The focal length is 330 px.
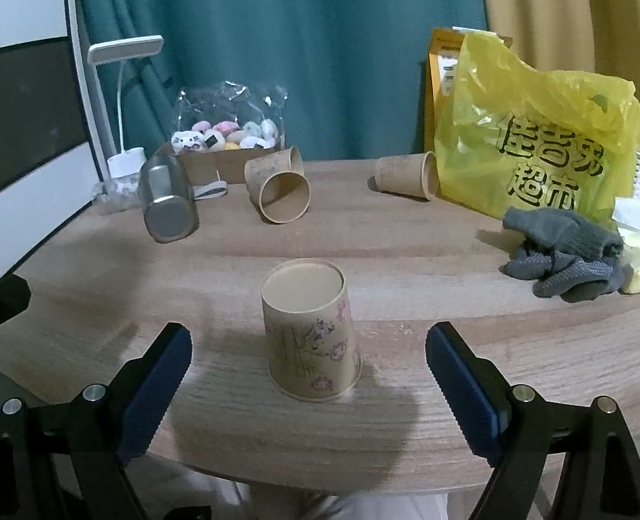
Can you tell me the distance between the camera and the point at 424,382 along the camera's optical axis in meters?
0.22

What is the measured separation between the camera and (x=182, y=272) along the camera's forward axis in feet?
1.18

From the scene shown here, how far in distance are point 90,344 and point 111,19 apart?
0.62 metres

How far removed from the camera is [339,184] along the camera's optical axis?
0.53 m

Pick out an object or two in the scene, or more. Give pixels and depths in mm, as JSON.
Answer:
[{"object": "yellow plastic bag", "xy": [537, 136], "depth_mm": 347}, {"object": "wooden table", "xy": [420, 269], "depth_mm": 334}, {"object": "printed paper cup", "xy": [311, 336], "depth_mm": 191}]

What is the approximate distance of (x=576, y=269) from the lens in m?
0.23

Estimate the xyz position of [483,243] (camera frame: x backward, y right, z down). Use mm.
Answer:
(-359, 195, -17)

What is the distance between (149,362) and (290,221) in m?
0.37

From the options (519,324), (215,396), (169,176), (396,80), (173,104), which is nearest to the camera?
(215,396)

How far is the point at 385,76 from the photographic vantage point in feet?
1.71

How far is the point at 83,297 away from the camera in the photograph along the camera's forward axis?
12.73 inches

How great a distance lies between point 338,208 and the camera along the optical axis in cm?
46.3

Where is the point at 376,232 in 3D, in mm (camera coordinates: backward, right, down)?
(-402, 69, -34)

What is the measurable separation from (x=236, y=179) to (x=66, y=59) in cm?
45.8

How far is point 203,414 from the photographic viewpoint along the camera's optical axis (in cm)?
21.1

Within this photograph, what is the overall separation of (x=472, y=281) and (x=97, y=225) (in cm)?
57.9

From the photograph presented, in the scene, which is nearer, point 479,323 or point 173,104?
point 479,323

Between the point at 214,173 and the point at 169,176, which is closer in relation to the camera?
the point at 169,176
